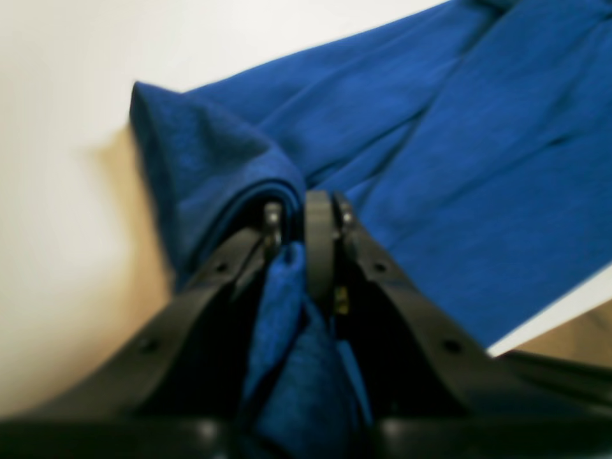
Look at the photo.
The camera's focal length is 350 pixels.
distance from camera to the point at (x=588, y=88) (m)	0.24
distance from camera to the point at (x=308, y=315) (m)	0.10
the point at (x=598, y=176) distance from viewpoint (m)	0.23
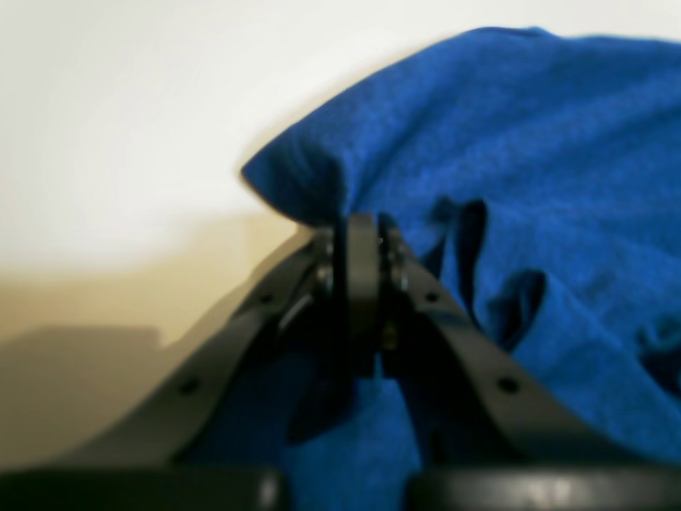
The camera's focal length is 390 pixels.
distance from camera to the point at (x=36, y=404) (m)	0.12
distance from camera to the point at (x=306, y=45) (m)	0.14
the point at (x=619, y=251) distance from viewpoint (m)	0.14
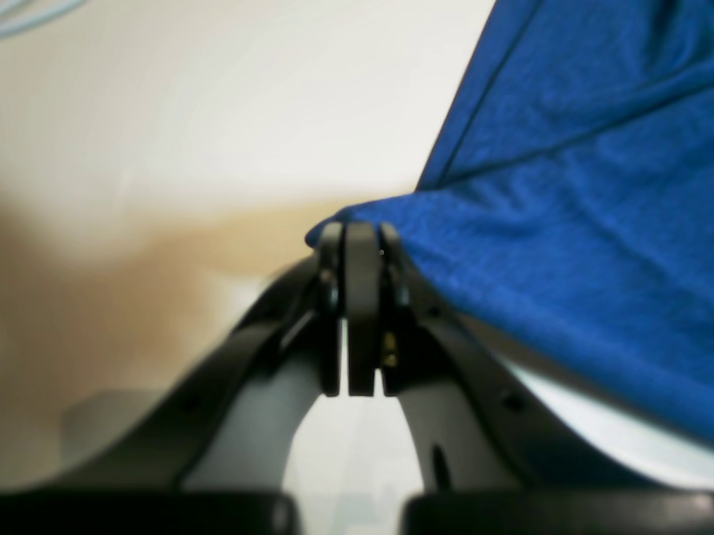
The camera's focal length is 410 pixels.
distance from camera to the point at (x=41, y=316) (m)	0.19
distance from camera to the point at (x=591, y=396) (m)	0.19
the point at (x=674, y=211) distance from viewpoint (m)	0.21
